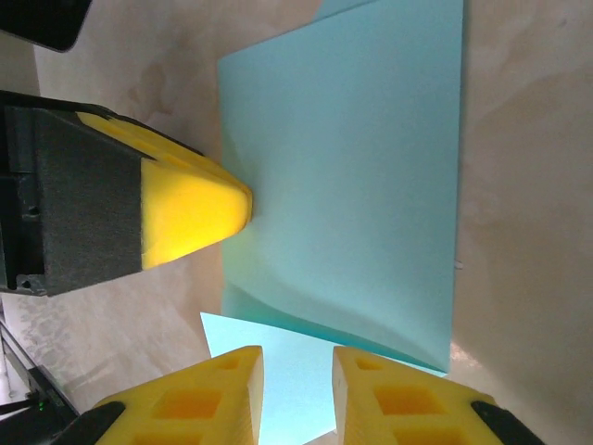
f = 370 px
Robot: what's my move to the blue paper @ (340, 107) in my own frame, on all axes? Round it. 1cm right; 6cm up; 5cm forward
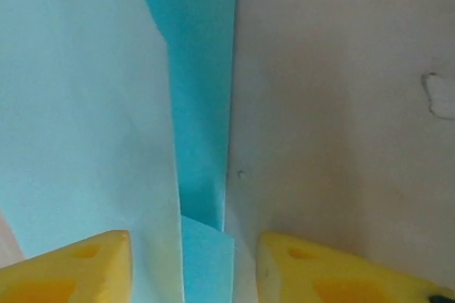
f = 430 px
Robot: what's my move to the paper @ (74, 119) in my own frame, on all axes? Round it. 3cm left; 1cm up; 4cm forward
